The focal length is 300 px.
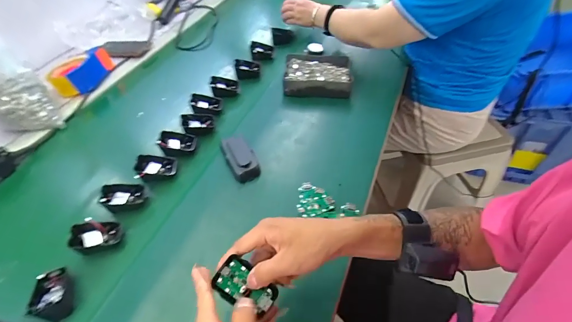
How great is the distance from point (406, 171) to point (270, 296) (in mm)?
879

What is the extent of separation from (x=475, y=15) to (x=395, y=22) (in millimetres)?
182

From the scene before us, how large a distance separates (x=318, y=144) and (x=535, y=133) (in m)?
1.076

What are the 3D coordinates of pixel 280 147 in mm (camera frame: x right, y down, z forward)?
(-11, -28, 620)

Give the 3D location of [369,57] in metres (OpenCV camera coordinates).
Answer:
(0.204, -0.254, 0.744)

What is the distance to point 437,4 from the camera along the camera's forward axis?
0.650 metres

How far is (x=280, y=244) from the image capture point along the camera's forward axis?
334 millimetres

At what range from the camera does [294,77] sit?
0.747m

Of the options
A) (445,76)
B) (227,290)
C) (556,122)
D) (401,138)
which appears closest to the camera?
(227,290)

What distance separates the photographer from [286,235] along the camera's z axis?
0.336 metres

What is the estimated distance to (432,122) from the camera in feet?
2.725

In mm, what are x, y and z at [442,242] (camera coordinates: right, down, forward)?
(190, 99, 369)

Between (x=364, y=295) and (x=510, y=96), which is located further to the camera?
(x=510, y=96)

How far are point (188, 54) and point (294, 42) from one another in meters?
0.336

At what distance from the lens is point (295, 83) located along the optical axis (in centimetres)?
69.7

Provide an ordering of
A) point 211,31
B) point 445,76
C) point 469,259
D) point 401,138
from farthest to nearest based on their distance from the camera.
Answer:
point 211,31 → point 401,138 → point 445,76 → point 469,259

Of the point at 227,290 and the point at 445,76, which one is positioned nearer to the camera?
the point at 227,290

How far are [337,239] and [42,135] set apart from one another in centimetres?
72.6

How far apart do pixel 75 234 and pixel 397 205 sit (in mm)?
1013

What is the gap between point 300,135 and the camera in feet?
2.117

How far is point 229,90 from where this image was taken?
73.7 cm

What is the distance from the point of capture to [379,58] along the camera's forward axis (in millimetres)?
740

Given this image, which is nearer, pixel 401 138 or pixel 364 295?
pixel 364 295
